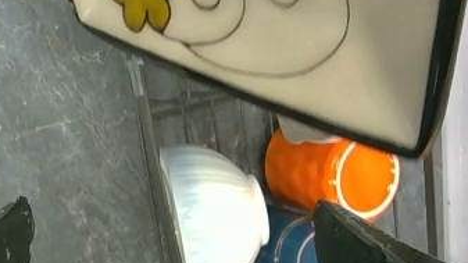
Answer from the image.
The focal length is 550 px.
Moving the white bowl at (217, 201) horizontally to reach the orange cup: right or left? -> right
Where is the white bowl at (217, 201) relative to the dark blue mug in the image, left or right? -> left
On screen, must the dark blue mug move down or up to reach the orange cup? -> up
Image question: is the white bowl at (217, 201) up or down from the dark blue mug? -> up
